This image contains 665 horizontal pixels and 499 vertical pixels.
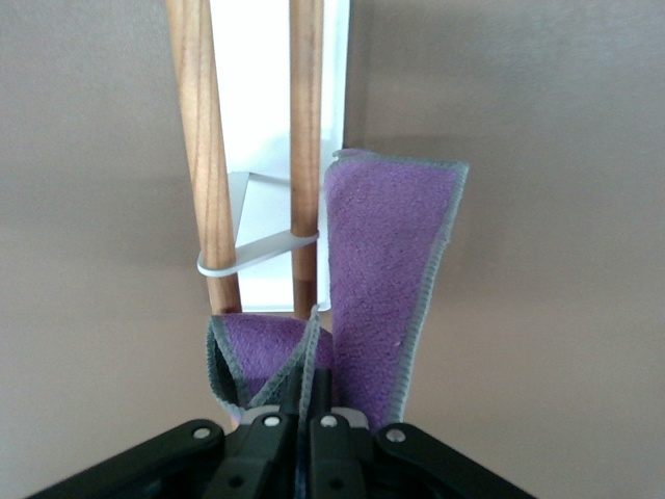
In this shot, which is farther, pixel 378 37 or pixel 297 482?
pixel 378 37

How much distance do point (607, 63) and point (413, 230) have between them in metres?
0.218

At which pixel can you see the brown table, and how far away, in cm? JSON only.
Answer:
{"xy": [561, 208], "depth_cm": 33.3}

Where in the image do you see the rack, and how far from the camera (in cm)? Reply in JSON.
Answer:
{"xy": [308, 156], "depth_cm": 19.0}

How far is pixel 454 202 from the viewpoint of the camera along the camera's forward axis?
192 millimetres

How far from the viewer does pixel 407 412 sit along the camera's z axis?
44.5 cm

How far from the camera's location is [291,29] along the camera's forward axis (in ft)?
0.538

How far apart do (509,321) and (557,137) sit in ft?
0.582

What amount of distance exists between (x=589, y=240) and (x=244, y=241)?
296 mm

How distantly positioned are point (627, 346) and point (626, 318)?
41 mm

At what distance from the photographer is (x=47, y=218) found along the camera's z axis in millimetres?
302

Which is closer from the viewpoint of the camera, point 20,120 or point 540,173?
point 20,120

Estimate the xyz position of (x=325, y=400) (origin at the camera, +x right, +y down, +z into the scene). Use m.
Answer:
(-0.003, 0.049, 0.134)

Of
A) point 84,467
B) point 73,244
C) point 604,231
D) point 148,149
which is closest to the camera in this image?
point 148,149

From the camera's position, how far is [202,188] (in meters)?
0.166

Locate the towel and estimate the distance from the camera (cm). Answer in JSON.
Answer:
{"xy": [390, 281], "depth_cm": 17.1}

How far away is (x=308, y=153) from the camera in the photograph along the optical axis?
189 millimetres

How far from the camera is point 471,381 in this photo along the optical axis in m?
0.427

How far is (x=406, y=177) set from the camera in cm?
20.3

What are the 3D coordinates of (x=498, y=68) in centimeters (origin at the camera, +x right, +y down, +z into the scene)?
(11.1, -12.7, 27.4)
